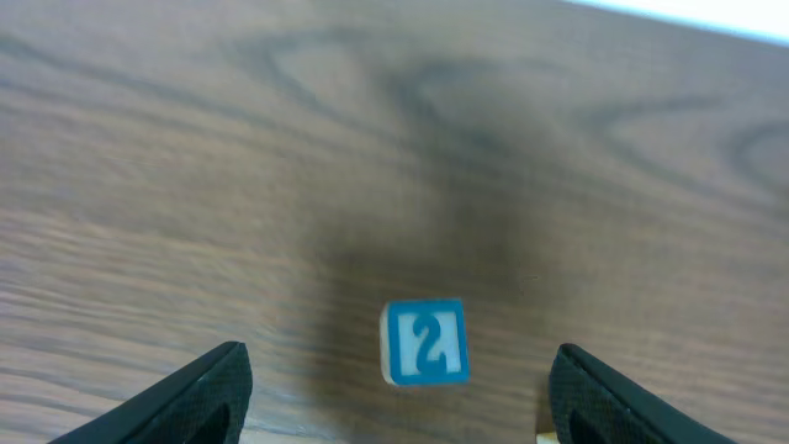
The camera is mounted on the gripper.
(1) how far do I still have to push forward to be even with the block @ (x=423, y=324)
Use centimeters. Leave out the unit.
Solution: 5
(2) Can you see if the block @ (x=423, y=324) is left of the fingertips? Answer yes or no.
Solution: no
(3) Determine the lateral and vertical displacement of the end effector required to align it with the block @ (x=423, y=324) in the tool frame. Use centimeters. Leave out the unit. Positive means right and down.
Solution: [1, 3]
